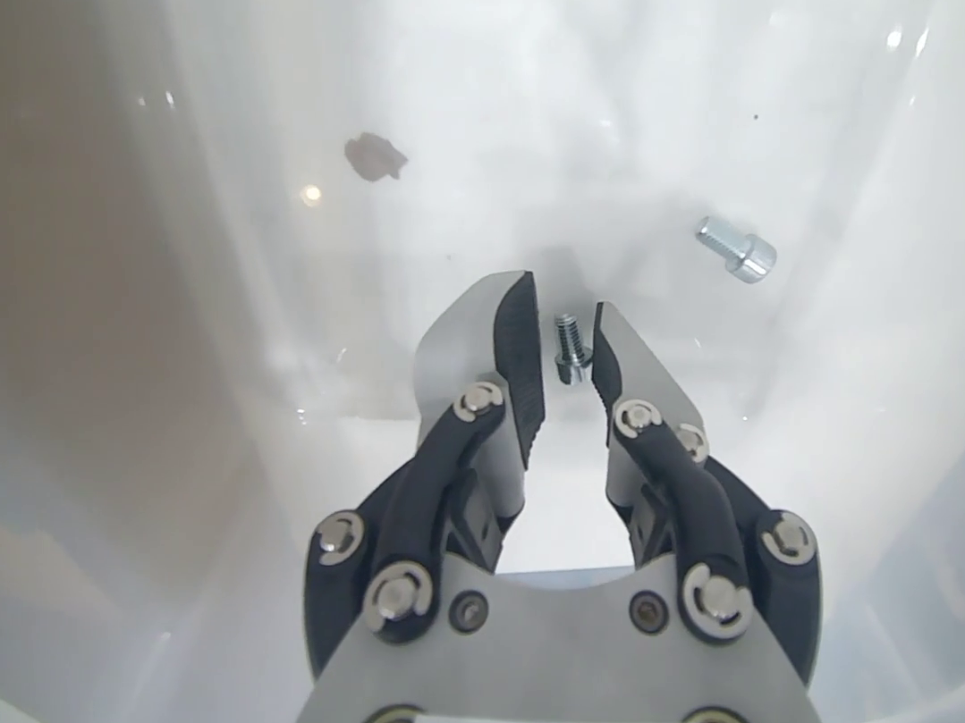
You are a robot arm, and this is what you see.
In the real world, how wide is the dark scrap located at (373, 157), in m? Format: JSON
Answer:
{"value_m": 0.014}
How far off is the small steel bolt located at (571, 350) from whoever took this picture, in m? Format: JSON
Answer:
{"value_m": 0.138}
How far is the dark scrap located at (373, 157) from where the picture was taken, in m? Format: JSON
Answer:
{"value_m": 0.106}
